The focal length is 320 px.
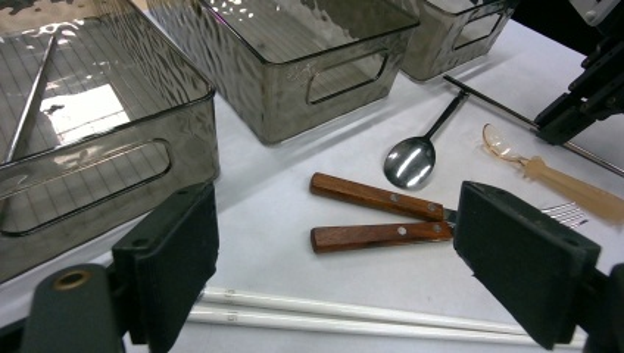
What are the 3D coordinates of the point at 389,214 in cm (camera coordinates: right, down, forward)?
(5.7, 2.7, 23.6)

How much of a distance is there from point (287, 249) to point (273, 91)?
0.11 m

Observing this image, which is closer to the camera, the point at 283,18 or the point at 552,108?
the point at 552,108

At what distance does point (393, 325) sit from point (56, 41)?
38.1cm

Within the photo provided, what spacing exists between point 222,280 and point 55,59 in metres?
0.26

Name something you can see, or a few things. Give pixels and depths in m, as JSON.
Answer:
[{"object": "wooden handles", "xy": [376, 197], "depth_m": 0.230}, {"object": "steel spoon", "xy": [409, 159], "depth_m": 0.260}]

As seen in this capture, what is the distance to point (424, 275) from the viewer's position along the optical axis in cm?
21.0

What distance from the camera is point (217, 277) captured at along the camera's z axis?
0.625 ft

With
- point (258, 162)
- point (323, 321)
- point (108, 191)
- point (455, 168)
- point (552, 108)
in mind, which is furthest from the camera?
point (552, 108)

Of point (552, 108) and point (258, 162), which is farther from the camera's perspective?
point (552, 108)

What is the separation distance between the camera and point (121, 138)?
155mm

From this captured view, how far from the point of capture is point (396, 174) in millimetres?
256

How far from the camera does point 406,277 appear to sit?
0.21 metres

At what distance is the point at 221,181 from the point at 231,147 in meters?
0.03

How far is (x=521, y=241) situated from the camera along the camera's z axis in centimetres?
7.3

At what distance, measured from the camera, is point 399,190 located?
251 mm

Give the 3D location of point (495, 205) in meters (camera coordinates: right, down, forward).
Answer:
(0.047, 0.007, 0.081)

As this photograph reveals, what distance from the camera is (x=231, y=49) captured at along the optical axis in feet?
0.76
